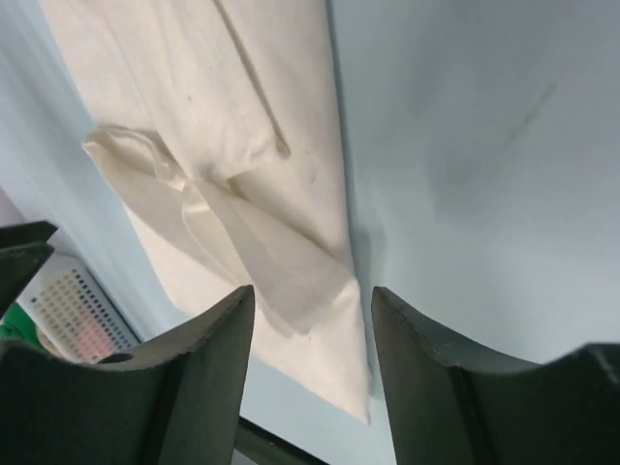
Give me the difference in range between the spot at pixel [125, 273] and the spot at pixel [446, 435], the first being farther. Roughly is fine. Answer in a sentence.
How much farther the spot at pixel [125, 273] is than the spot at pixel [446, 435] from the camera: 19in.

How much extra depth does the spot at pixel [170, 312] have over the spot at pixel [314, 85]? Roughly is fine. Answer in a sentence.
The spot at pixel [170, 312] sits deeper in the scene than the spot at pixel [314, 85], by 14in.

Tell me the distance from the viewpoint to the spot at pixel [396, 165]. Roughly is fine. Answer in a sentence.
From the lens, the spot at pixel [396, 165] is about 7in away.

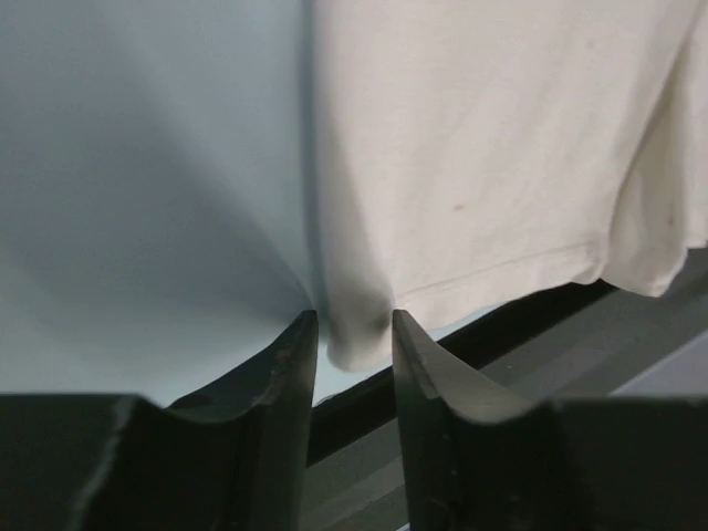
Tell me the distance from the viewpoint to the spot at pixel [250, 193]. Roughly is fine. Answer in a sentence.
From the lens, the spot at pixel [250, 193] is about 5in away.

